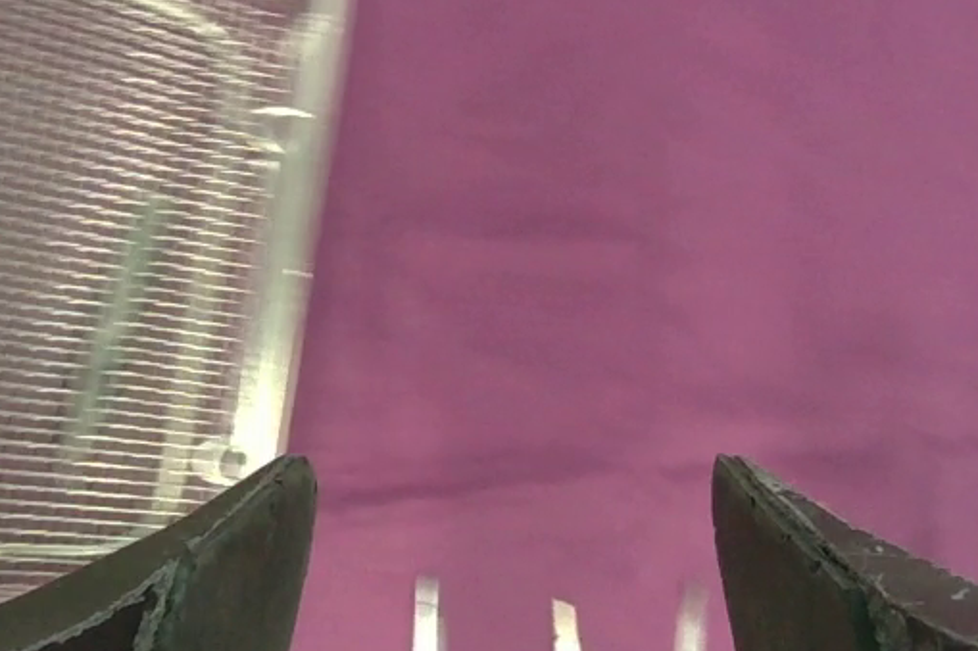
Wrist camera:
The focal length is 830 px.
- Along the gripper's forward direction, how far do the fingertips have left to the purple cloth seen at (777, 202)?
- 27.3 cm
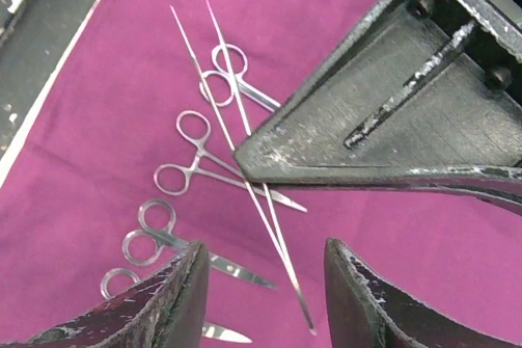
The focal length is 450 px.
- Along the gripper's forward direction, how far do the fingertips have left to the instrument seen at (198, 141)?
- 18.6 cm
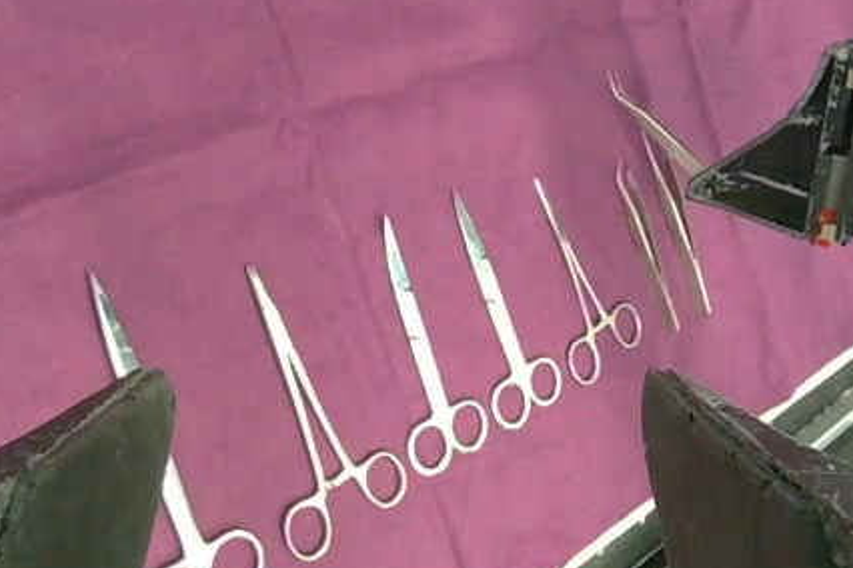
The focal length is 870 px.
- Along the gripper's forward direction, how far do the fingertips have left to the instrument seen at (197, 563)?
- 6.1 cm
